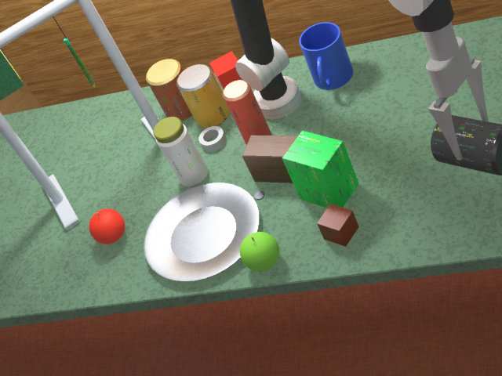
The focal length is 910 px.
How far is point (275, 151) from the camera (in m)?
1.600
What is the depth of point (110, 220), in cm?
165.0
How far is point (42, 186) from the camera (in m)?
1.755
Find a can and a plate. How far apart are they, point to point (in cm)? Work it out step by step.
Can: at (245, 110), depth: about 165.3 cm
Plate: at (200, 231), depth: about 163.1 cm
Offset across the image: about 23.4 cm
Depth offset = 165.3 - 163.1 = 2.2 cm
Straight-line distance = sqrt(offset across the image^2 + depth offset^2) = sqrt(23.4^2 + 2.2^2) = 23.5 cm
